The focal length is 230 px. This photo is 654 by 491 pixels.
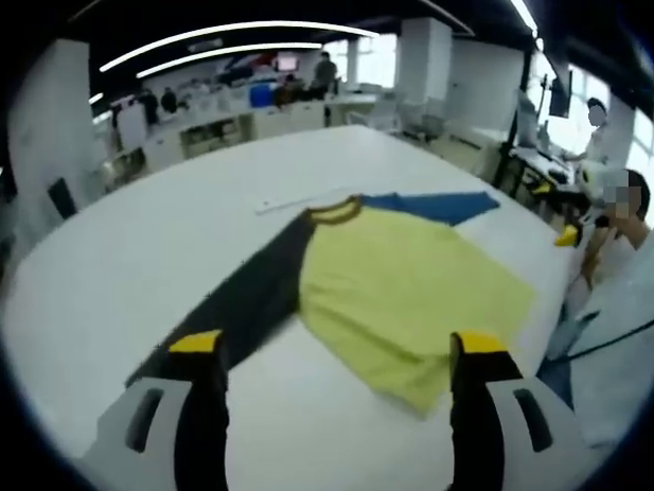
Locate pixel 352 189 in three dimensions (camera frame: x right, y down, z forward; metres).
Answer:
(0.064, -0.143, 0.559)

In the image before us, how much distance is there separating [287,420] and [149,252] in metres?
0.43

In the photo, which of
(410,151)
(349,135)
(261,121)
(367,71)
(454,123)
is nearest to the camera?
(410,151)

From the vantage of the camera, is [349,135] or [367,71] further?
[367,71]

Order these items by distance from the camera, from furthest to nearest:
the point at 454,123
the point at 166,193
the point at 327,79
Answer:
the point at 454,123 → the point at 327,79 → the point at 166,193

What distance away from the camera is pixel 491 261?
1.180 ft

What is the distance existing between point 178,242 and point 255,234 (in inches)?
7.10

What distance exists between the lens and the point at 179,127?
1594mm

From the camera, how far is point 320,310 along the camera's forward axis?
11.67 inches

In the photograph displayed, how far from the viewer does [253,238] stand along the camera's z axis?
416 mm

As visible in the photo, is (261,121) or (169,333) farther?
(261,121)

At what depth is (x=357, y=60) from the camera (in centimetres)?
493.5

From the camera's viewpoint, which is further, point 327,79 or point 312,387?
point 327,79

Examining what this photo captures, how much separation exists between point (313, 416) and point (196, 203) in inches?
21.69

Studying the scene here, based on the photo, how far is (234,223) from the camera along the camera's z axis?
1.485 feet

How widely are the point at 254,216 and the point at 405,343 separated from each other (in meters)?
0.38

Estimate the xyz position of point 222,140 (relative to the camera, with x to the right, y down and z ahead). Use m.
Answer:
(-1.984, -1.937, 3.558)

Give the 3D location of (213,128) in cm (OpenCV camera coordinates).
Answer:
(-227.9, -228.1, 362.4)

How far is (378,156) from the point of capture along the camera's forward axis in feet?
2.46

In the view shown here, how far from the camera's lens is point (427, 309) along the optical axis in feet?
0.97

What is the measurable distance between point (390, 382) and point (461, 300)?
0.17m

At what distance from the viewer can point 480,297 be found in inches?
11.87

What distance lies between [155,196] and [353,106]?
9.416 ft
